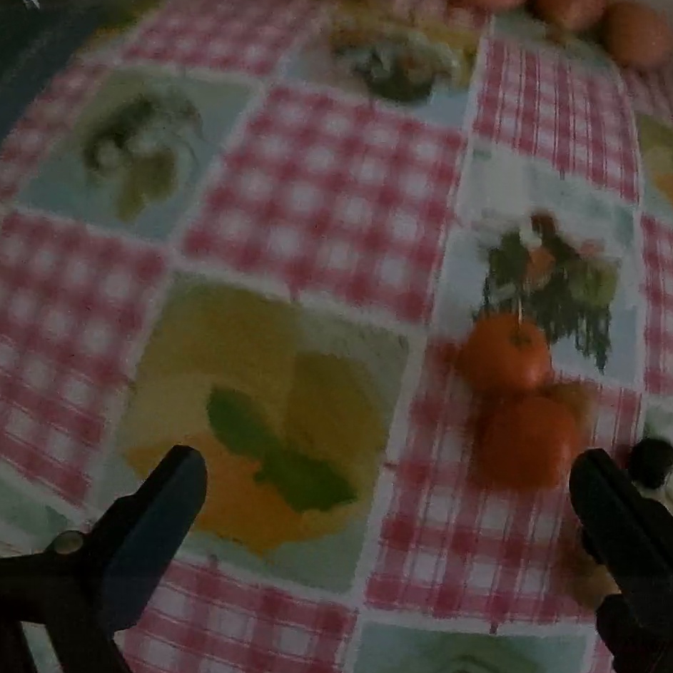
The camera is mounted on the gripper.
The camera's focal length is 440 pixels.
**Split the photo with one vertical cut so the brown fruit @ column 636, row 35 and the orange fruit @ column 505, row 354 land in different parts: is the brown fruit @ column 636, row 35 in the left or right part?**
Right

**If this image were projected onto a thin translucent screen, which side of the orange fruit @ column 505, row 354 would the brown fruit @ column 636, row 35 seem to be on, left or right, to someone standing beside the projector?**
Right

